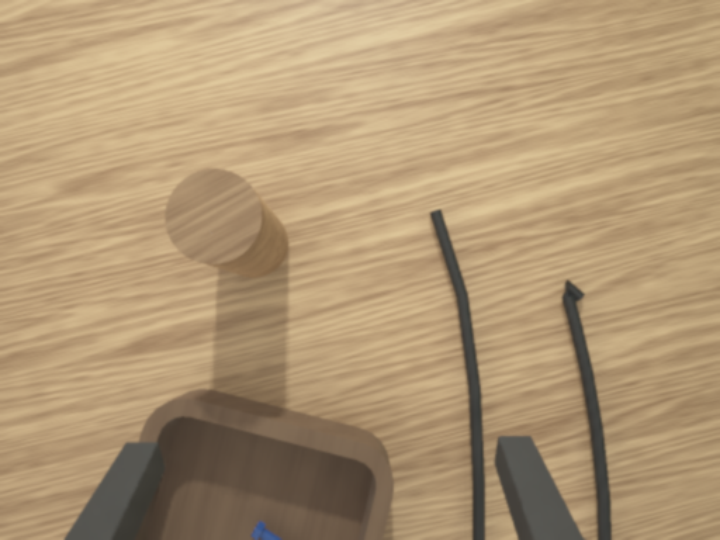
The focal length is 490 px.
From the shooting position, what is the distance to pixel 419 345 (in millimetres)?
209

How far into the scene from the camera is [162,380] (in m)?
0.206

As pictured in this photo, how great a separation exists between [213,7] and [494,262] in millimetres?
170

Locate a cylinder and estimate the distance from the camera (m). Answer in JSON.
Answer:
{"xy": [225, 224], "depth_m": 0.151}

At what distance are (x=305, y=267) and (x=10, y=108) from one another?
14.9 cm

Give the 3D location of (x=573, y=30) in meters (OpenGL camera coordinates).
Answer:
(0.097, 0.109, -0.221)

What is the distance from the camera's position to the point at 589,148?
0.711 feet

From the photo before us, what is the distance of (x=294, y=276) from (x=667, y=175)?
17.1cm

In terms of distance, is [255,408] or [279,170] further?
[279,170]

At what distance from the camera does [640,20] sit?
22.2cm

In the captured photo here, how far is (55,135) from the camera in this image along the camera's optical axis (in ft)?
0.705

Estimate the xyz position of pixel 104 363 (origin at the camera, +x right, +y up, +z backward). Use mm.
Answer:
(-108, -40, -207)

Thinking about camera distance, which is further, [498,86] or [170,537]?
[498,86]

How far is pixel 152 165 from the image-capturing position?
214 mm

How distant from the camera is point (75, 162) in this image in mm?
214

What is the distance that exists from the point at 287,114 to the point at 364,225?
61 mm

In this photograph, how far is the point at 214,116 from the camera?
0.216 metres
